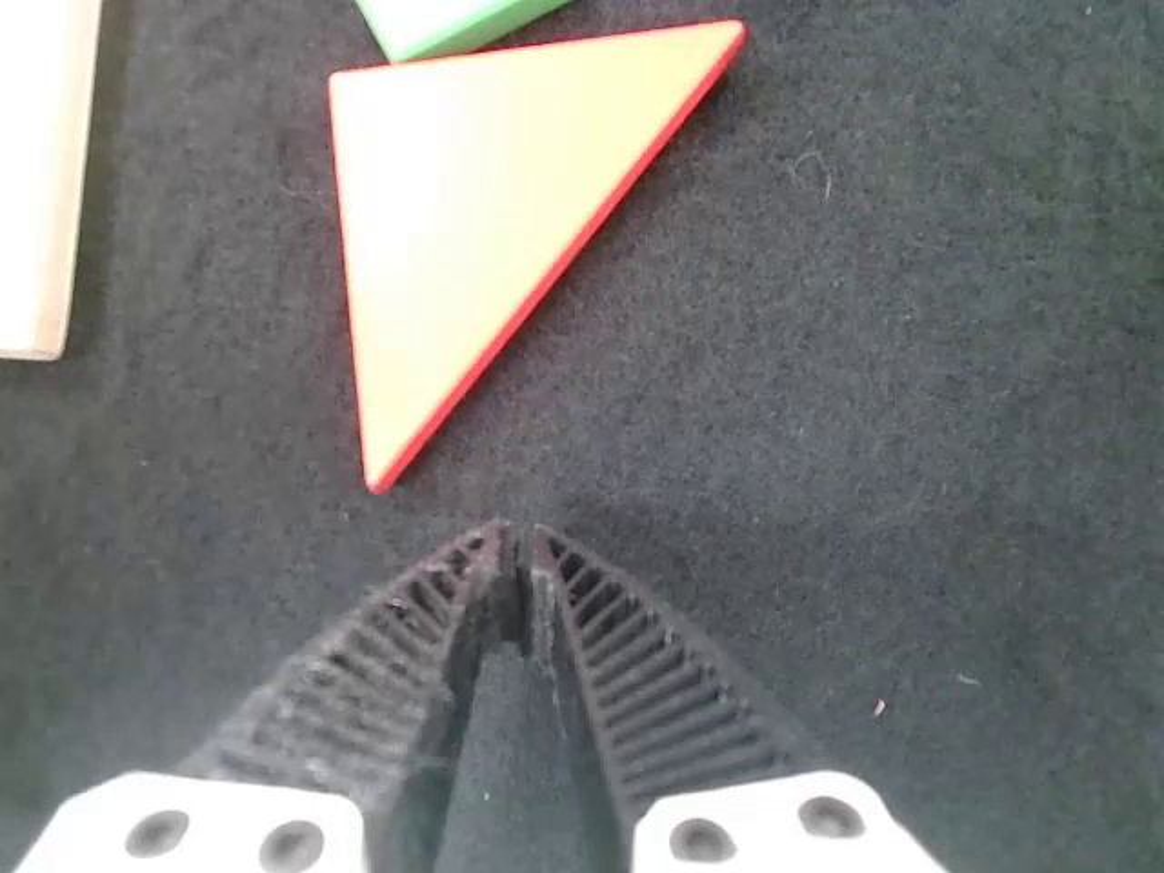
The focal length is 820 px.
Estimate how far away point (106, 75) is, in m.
0.143
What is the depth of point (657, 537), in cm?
13.8
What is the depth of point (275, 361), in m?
0.140
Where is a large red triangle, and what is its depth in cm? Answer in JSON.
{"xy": [493, 200], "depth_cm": 13.1}
